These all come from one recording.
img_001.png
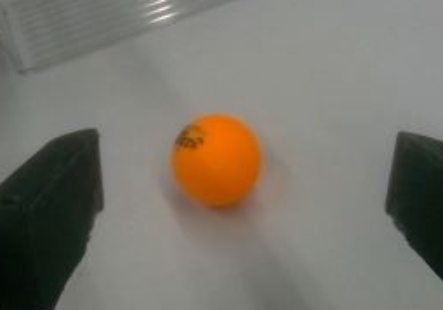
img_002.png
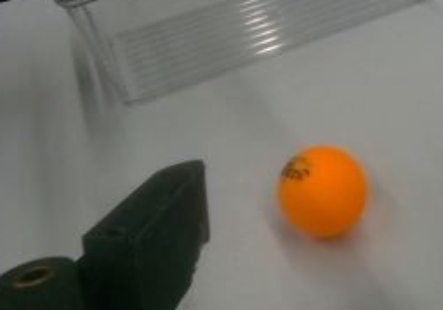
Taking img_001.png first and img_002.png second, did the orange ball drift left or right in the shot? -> right
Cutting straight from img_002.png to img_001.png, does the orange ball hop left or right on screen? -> left
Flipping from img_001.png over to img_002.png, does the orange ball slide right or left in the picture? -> right
